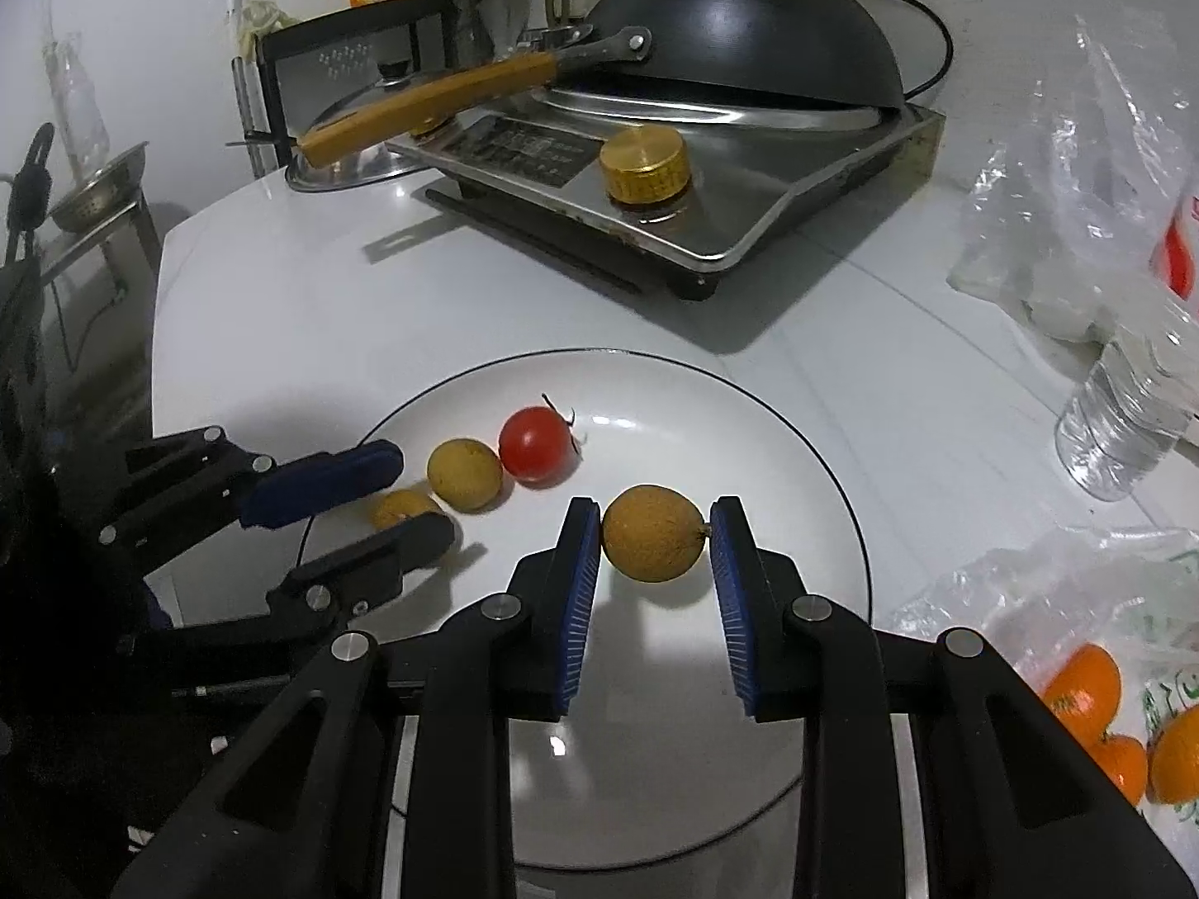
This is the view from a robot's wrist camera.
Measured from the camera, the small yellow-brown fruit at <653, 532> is 4 inches away.
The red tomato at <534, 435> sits 7 inches from the camera.
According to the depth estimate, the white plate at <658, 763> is 4 inches from the camera.
